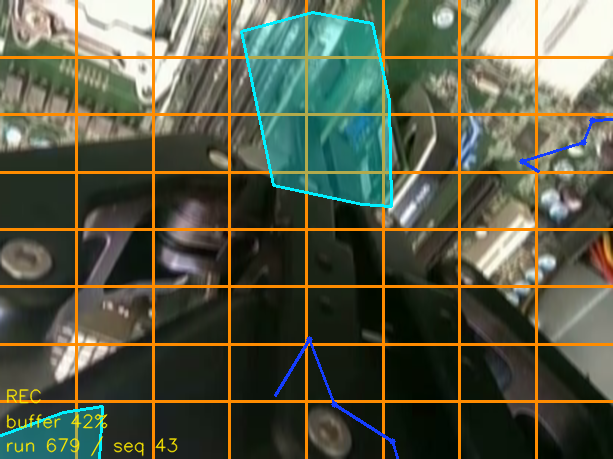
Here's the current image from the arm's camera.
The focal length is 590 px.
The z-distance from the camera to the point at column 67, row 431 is 6 cm.
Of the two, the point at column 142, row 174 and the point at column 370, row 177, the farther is the point at column 370, row 177.
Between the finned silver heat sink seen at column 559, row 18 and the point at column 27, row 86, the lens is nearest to the finned silver heat sink seen at column 559, row 18.
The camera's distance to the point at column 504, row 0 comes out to 21 cm.
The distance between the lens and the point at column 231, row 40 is 23 cm.
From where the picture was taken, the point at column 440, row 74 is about 23 cm away.
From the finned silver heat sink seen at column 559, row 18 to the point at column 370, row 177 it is 9 cm.
